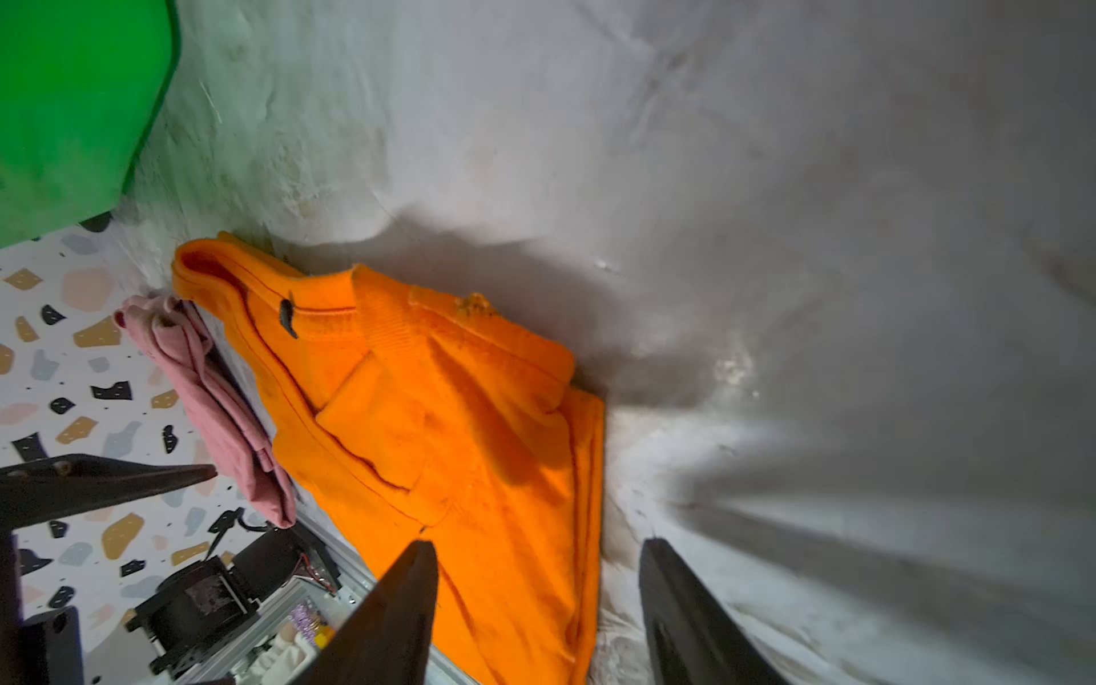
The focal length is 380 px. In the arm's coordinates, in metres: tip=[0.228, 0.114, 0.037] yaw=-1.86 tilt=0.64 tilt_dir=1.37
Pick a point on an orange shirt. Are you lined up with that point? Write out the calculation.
Orange shirt: at (439, 436)
Where the gripper would land if lowered vertically: (568, 523)
Error right in the image ≈ -0.046 m
Error up in the image ≈ 0.006 m
Image right, in the arm's axes = (cos(yaw), sin(yaw)) = (cos(-1.86), sin(-1.86)) = (-0.285, -0.958)
Image up, in the arm's axes = (-sin(yaw), cos(yaw)) = (0.958, -0.285)
Move = error right · image right + error up · image up = -0.046 · (-0.285, -0.958) + 0.006 · (0.958, -0.285) = (0.019, 0.042) m
Goal = tip + move = (0.228, 0.114) + (0.019, 0.042) = (0.247, 0.156) m
Length of the move = √(0.019² + 0.042²) = 0.046 m
Lined up (within 0.02 m)? 0.046 ≥ 0.02, so no
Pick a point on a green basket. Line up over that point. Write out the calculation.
Green basket: at (89, 58)
Where the gripper would land if lowered vertically: (568, 523)
Error right in the image ≈ -0.188 m
Error up in the image ≈ 0.105 m
Image right, in the arm's axes = (cos(yaw), sin(yaw)) = (cos(-1.86), sin(-1.86)) = (-0.285, -0.958)
Image up, in the arm's axes = (-sin(yaw), cos(yaw)) = (0.958, -0.285)
Move = error right · image right + error up · image up = -0.188 · (-0.285, -0.958) + 0.105 · (0.958, -0.285) = (0.154, 0.150) m
Goal = tip + move = (0.228, 0.114) + (0.154, 0.150) = (0.382, 0.264) m
Length of the move = √(0.154² + 0.150²) = 0.215 m
Already lined up (within 0.02 m)? 0.215 ≥ 0.02, so no
